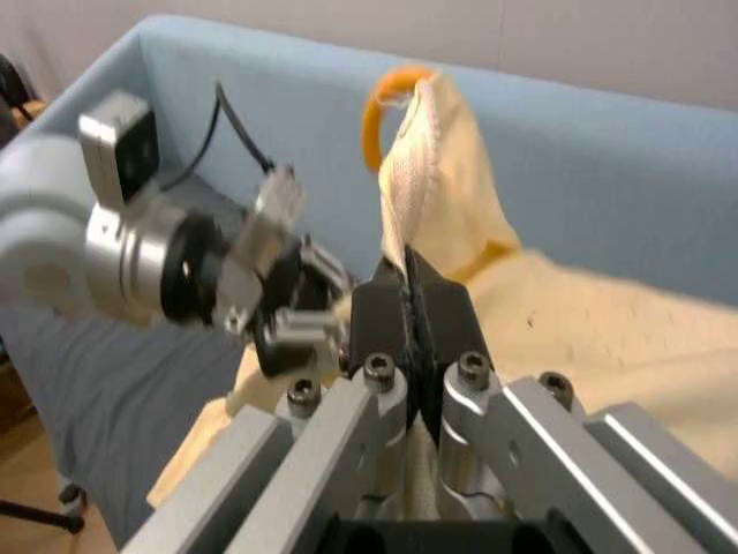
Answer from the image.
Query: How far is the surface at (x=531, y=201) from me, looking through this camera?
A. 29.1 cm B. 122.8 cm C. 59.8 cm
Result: C. 59.8 cm
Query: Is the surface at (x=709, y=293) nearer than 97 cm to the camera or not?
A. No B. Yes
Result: B. Yes
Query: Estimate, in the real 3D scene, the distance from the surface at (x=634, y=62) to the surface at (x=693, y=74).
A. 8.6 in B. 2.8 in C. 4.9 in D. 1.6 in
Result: B. 2.8 in
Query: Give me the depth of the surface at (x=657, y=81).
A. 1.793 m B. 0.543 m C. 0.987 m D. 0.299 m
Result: B. 0.543 m
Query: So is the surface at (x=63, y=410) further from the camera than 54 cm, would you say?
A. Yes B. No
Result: A. Yes
